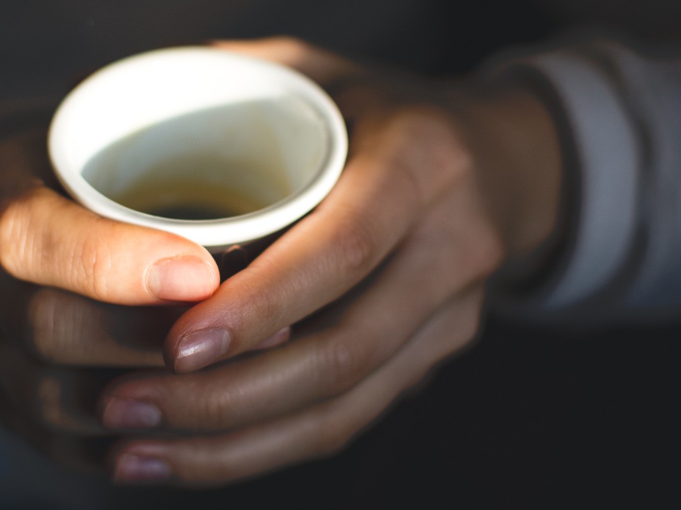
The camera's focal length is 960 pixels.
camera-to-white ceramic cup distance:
11.0 inches
